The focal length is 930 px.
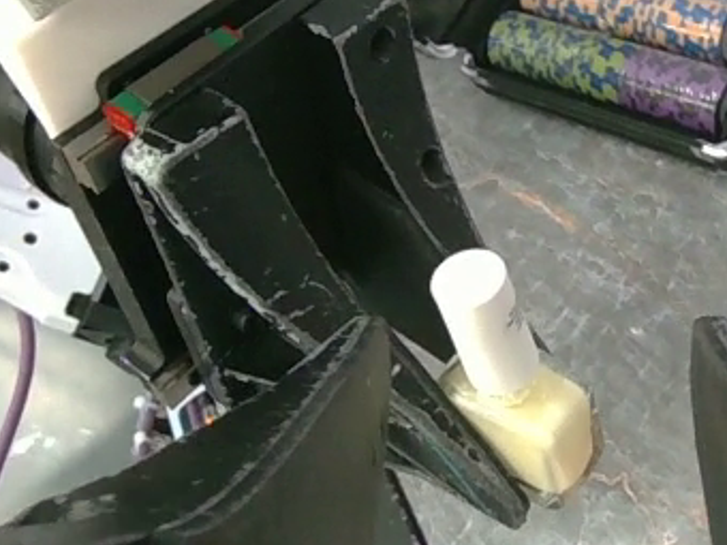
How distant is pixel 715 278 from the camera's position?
479mm

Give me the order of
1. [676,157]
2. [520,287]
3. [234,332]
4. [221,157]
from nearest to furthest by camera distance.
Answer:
[221,157]
[234,332]
[676,157]
[520,287]

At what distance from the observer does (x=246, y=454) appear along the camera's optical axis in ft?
0.309

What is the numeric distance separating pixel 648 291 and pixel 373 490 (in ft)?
1.329

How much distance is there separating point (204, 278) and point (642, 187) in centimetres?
38.3

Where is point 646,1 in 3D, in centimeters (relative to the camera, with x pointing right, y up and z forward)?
(16.8, 16.2, 52.4)

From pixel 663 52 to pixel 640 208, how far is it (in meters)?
0.095

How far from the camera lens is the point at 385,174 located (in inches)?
8.18

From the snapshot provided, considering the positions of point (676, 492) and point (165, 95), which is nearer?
point (165, 95)

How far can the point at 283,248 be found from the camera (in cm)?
19.2

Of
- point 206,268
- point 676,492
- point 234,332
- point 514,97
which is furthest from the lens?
point 514,97

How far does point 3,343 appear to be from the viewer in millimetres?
798

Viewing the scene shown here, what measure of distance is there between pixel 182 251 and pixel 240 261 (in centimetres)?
1.4

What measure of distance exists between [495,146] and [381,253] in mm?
388

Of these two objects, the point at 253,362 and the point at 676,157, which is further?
the point at 676,157

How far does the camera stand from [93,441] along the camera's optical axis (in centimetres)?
69.5

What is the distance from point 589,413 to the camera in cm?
20.8

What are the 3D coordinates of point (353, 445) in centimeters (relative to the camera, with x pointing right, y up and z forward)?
(-0.1, -2.1, 11.5)

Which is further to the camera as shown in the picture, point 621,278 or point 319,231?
point 621,278

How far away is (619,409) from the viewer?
48.3 centimetres

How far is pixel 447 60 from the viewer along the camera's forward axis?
65.9cm

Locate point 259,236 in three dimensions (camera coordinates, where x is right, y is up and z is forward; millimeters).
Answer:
(-19, 7, 188)

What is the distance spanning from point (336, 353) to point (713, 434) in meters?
0.051
